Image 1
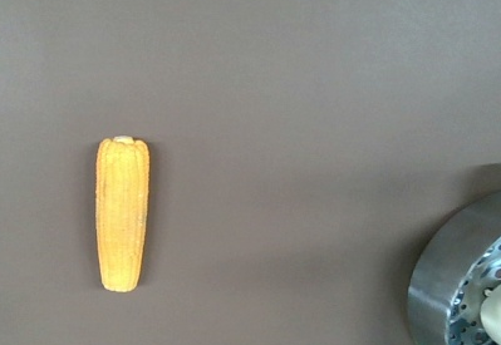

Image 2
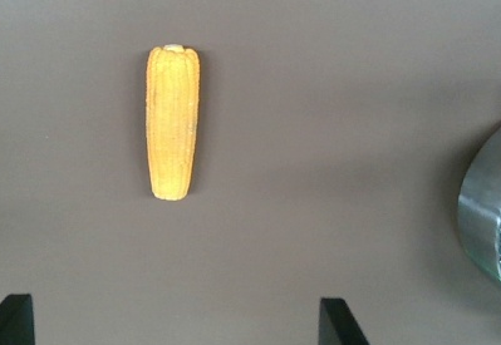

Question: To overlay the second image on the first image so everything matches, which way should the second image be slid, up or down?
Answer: Down

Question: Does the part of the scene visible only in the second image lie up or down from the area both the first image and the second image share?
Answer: Down

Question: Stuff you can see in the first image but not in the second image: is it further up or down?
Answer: Up

